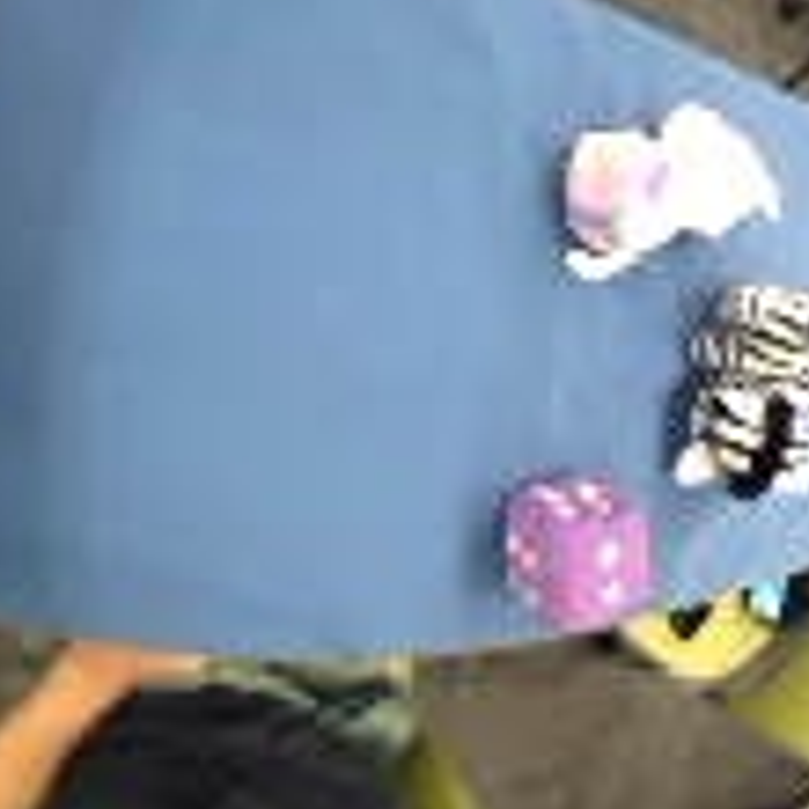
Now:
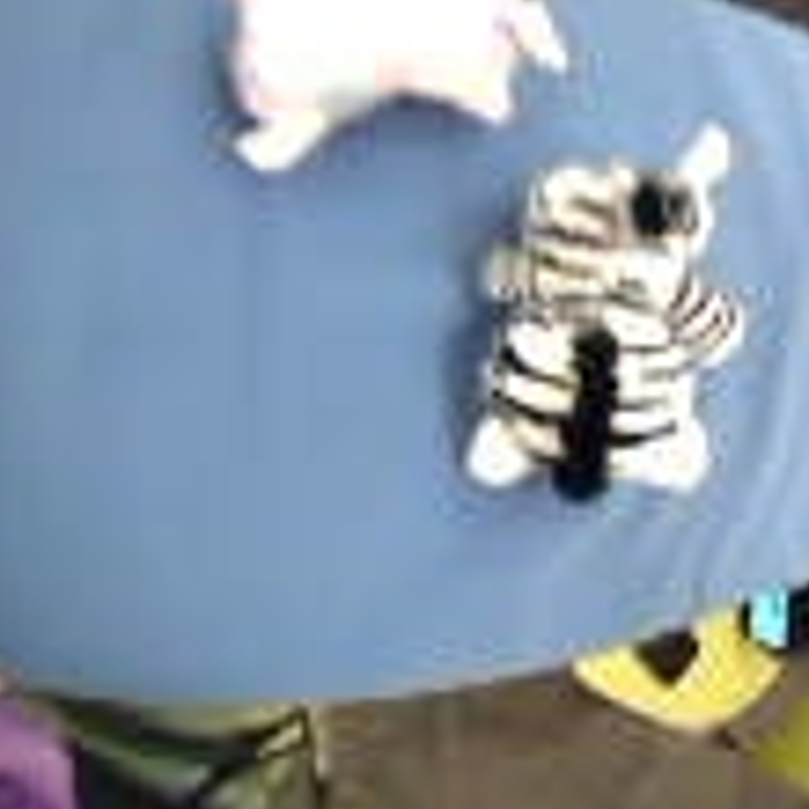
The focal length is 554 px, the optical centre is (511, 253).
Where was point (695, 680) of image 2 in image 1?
[702, 640]
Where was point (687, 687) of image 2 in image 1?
[696, 646]
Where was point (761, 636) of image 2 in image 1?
[759, 611]
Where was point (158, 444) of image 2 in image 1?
[486, 473]
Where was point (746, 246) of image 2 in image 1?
out of view
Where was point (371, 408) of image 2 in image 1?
[614, 442]
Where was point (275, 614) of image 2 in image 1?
[537, 584]
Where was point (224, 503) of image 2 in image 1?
[521, 511]
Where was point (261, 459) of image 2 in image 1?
[548, 479]
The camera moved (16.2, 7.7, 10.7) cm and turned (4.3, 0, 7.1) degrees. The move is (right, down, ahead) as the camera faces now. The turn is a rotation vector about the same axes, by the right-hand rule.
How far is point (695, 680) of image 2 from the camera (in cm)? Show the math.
Same point in image 1: (702, 640)
Lens distortion: too large to triangulate
Depth by eye ≈ 71.2 cm
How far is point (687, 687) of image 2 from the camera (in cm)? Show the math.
Same point in image 1: (696, 646)
Lens distortion: too large to triangulate
Depth by eye ≈ 70.7 cm
